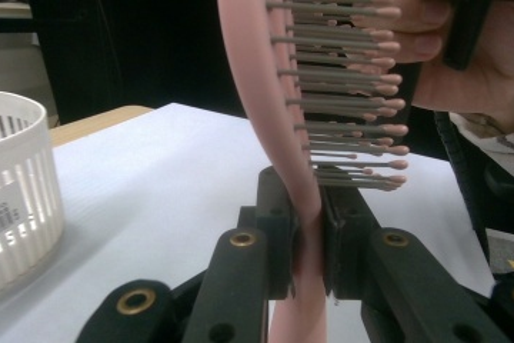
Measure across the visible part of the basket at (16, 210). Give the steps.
Real size ≈ 13.9 cm
Edge pixels: (15, 96), (15, 283)
Size in the image = 283 - 96 = 187 px
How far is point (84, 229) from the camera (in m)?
0.260
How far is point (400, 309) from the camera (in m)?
0.055
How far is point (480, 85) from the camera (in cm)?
17.9
